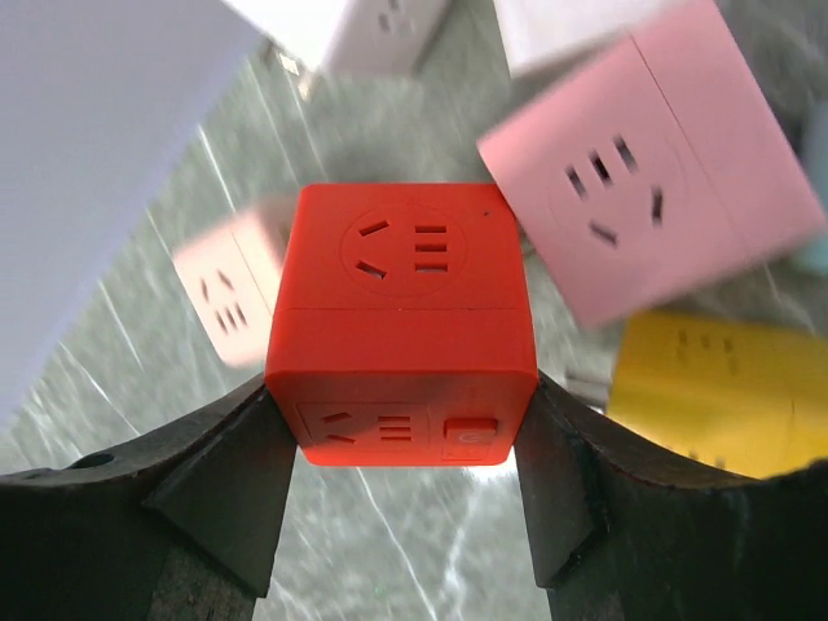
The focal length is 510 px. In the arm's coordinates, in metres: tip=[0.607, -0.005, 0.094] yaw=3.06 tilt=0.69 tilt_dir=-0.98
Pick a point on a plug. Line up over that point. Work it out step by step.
Plug: at (651, 180)
Spot straight below the gripper: (405, 370)
Offset right in the picture ≈ 0.059 m
Offset up in the picture ≈ 0.056 m
Picture right, in the arm's axes = (cos(yaw), sin(yaw)) = (cos(3.06), sin(3.06)) = (-0.997, 0.082)
Picture up, in the arm's axes = (-sin(yaw), cos(yaw)) = (-0.082, -0.997)
Move = offset right × picture right + offset up × picture up = 0.059 × (-0.997, 0.082) + 0.056 × (-0.082, -0.997) = (-0.063, -0.051) m
Goal = tip + move = (0.607, -0.005) + (-0.063, -0.051) = (0.544, -0.056) m
Distance to move = √((-0.063)² + (-0.051)²) = 0.081 m
Lined up already (within 0.02 m)? 0.081 ≥ 0.02, so no
